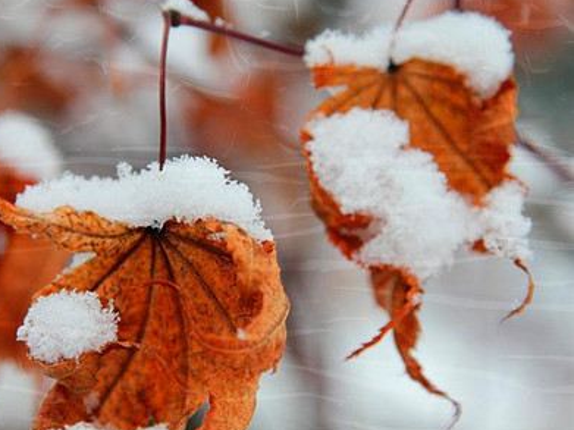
[request] The dry maple leaf seen at [435, 131] less wide than 2 cm? (yes/no)
[reply] no
